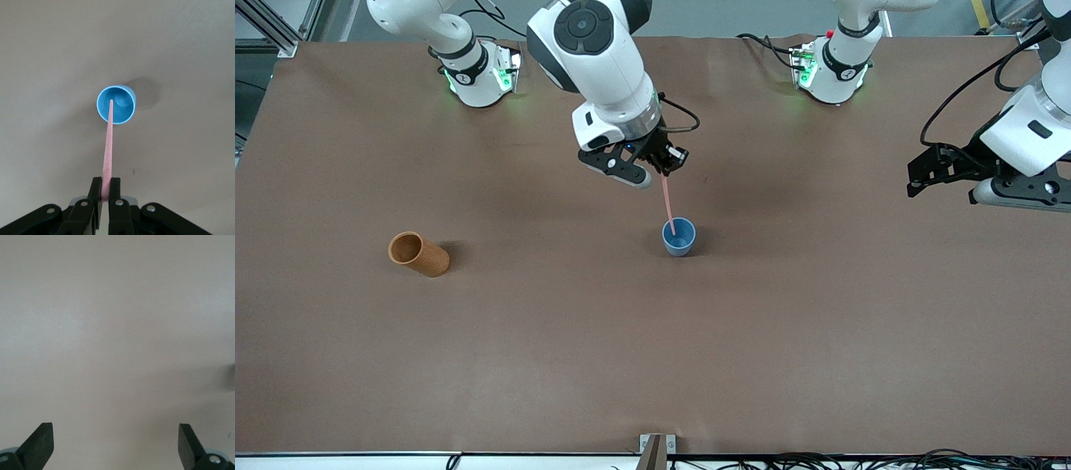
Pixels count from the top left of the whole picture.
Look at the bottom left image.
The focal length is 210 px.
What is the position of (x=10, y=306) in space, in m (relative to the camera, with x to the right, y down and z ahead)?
(-0.297, -0.129, 0.609)

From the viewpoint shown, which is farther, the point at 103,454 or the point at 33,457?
the point at 103,454

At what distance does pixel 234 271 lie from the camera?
580 mm

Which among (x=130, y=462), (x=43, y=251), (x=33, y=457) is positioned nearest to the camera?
(x=33, y=457)

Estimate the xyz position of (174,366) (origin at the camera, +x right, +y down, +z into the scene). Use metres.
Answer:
(0.165, 0.039, 0.607)

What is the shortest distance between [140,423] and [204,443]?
0.20m

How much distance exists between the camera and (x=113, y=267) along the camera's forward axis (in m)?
0.59

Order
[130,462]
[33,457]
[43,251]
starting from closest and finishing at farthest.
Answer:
[33,457] → [43,251] → [130,462]

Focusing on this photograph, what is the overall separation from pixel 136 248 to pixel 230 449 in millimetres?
653

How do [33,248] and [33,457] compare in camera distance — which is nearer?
[33,457]

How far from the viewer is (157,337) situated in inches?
23.70

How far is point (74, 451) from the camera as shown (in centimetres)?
63.8

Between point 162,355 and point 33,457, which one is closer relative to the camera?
point 33,457

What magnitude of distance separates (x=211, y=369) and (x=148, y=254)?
1.217 feet

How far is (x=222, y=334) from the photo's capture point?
59.5cm

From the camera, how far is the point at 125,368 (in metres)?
0.61

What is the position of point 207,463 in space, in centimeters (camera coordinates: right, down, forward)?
(4.4, 5.4, 10.1)

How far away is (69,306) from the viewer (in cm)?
60.3

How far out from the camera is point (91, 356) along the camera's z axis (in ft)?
2.01

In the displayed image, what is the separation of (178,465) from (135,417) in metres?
0.20

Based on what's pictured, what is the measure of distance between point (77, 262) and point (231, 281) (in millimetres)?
436

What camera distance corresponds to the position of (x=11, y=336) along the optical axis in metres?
0.62

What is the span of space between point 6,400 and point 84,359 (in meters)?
0.26
